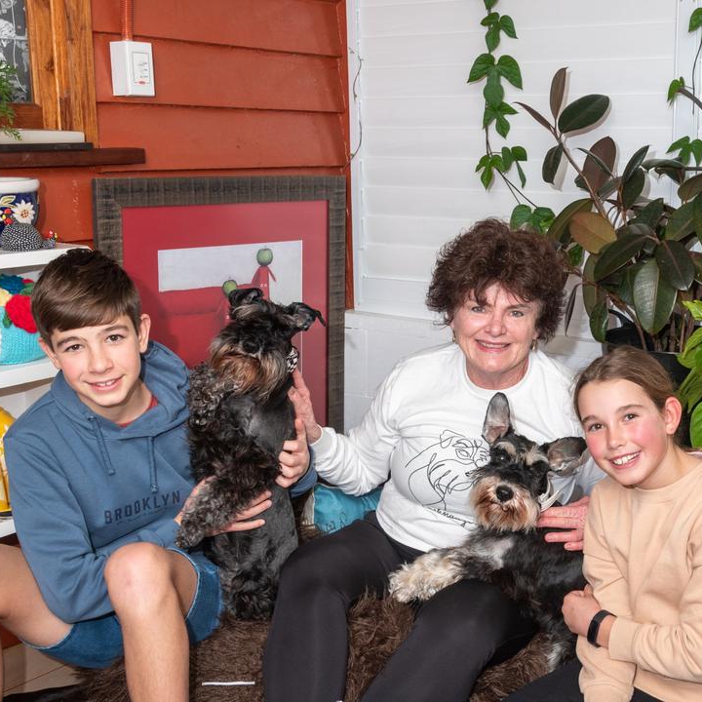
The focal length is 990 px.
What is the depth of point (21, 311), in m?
2.47
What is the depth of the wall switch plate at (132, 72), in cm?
294.5
